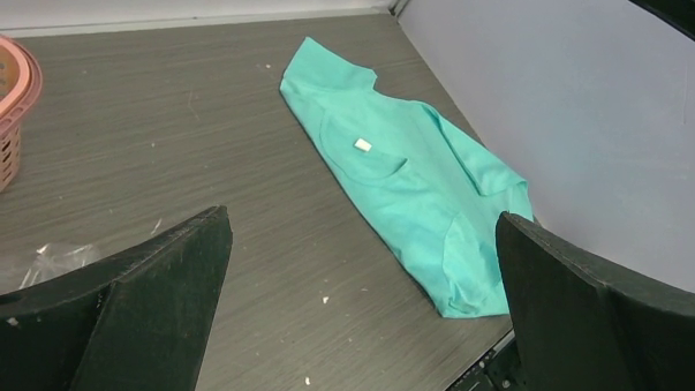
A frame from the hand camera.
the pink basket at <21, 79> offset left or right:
31.7 cm to the left
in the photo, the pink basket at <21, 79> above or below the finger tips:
above
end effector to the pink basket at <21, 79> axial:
23.7 cm
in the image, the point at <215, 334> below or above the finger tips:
below
